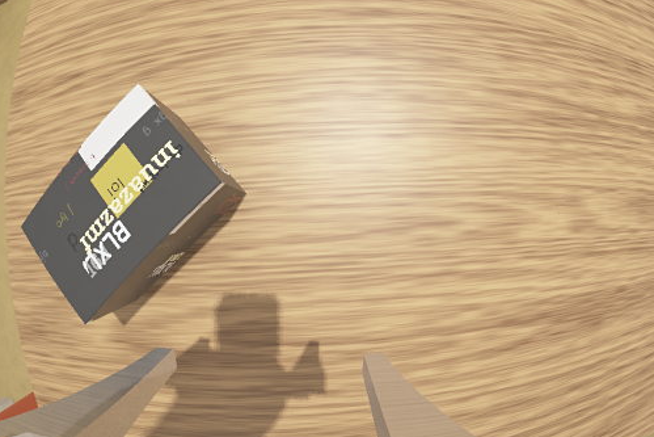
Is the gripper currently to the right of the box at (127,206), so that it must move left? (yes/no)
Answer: yes
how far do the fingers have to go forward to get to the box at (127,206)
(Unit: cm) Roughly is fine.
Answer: approx. 5 cm
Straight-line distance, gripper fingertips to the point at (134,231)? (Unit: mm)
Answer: approx. 93 mm
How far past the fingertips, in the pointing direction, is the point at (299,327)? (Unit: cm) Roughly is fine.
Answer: approx. 11 cm
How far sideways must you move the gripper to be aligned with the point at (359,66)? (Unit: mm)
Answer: 45 mm to the right
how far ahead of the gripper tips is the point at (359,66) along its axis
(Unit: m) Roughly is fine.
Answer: approx. 0.12 m
